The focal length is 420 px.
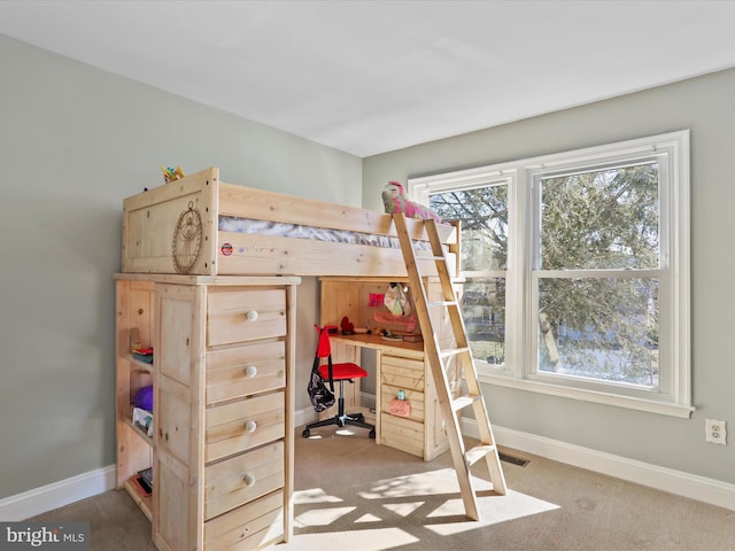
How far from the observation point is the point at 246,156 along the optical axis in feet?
10.4

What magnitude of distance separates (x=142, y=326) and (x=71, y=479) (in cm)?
90

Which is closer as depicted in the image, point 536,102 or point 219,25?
point 219,25

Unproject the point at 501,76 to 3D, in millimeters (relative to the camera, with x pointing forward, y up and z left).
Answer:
(2455, 1173, -787)

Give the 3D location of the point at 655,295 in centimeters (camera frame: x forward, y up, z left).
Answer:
(264, -13, -182)

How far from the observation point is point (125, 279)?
7.75ft

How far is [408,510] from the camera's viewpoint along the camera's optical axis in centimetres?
230

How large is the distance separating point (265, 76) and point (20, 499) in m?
2.65

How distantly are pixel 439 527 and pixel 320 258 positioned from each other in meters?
1.51

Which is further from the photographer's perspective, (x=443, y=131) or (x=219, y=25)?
(x=443, y=131)

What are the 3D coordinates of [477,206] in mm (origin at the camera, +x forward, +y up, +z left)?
(3471, 578, -912)

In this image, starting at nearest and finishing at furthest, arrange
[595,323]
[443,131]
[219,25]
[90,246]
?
[219,25], [90,246], [595,323], [443,131]

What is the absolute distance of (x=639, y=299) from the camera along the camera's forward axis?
269 centimetres

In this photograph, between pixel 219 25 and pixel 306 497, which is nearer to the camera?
pixel 219 25

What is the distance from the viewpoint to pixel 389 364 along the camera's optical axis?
3.16m

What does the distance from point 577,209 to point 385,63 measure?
1.67 meters

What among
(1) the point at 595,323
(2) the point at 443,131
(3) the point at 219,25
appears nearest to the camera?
(3) the point at 219,25

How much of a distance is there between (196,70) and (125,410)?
207 cm

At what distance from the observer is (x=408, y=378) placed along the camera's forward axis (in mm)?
3055

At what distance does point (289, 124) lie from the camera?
3281 millimetres

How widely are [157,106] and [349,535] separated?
2753mm

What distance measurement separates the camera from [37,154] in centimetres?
221

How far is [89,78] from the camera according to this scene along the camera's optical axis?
2.39 metres
